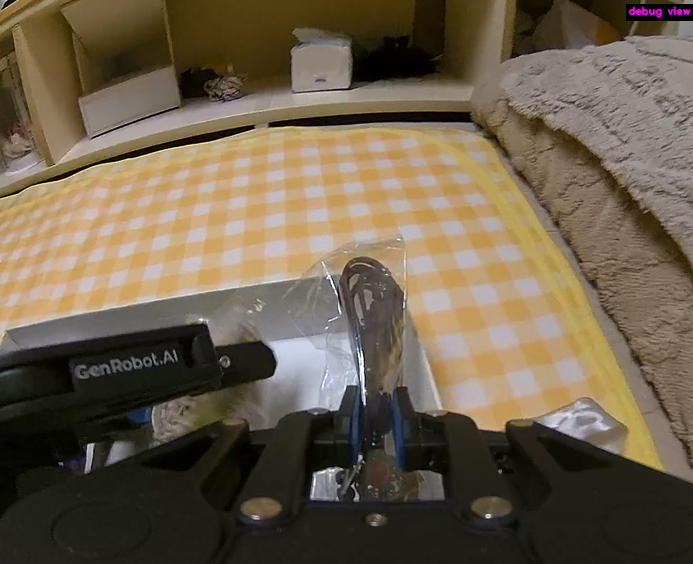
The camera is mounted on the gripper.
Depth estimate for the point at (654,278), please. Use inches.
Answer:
about 8.8 inches
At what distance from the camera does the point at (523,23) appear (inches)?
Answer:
about 22.4 inches
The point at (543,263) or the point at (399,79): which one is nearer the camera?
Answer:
the point at (543,263)
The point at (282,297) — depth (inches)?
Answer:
about 9.8 inches
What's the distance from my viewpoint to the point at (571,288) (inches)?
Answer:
about 11.4 inches
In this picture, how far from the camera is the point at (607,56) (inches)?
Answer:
about 9.9 inches
